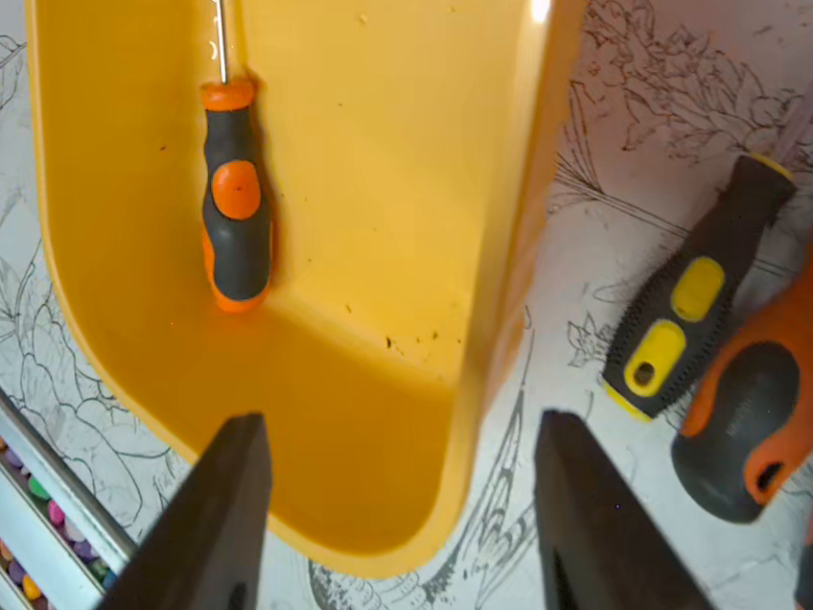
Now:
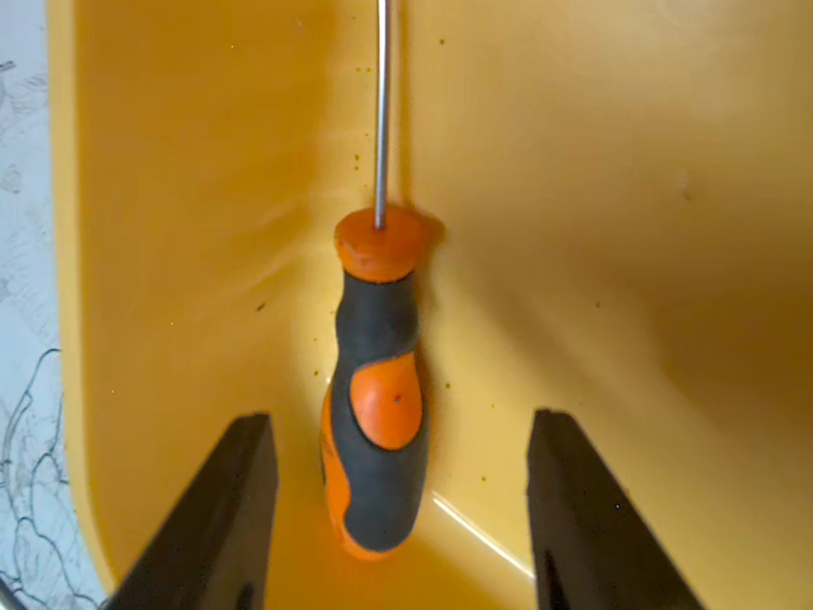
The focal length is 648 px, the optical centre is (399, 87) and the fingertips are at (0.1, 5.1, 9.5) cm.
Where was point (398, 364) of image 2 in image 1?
[239, 166]
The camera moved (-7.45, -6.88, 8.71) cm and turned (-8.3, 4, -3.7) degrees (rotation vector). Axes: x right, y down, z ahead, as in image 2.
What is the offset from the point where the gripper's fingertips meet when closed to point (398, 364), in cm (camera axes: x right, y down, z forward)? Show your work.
Match in image 1: (239, 166)
Lens distortion: small
Without the rotation = (239, 166) rotated by (8.3, -4, 3.7) degrees = (189, 60)
Disparity in y = 60 - 364 = -304 px
Pixels from centre = 60 - 87 = -27 px
Depth = (focal length * move down - pixels from centre * move ahead) / disparity = (648 * (-6.88) - (-27) * 8.71) / (-304) = (-4458.24 - (-235.17)) / (-304) = -4223.07 / (-304) = 13.9 cm
Right of the camera: about 0.0 cm
Down from the camera: about 5.6 cm
From the fingertips = (right, down, depth) - fingertips = (0.0, 5.6, 13.9) - (0.1, 5.1, 9.5) = (-0.1, 0.5, 4.4) cm
Would closing now pinch that exact spot? no
